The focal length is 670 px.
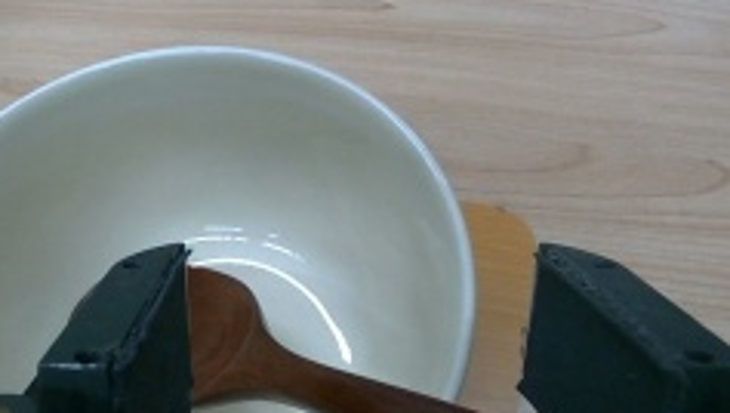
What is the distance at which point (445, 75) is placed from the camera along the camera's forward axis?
245 mm

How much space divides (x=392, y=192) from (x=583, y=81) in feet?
0.394

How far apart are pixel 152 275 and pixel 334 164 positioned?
8.0 centimetres

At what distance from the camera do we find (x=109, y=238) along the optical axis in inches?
6.89

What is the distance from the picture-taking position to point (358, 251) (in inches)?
6.75

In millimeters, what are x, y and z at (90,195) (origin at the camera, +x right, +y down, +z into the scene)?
(-71, -3, 168)

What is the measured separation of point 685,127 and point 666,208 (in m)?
0.033

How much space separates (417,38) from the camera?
0.834 feet

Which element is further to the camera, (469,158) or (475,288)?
(469,158)

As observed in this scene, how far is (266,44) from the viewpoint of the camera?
254mm

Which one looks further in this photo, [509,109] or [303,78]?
[509,109]

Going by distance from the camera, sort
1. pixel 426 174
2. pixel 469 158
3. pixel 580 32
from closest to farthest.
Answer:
1. pixel 426 174
2. pixel 469 158
3. pixel 580 32

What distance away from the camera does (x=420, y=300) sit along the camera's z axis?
0.484 ft

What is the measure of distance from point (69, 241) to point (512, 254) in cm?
12.5

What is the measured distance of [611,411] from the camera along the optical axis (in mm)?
80

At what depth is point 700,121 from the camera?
232mm

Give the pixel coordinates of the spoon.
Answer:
[300, 383]

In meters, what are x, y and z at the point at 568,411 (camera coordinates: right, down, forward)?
(0.026, 0.027, 0.089)
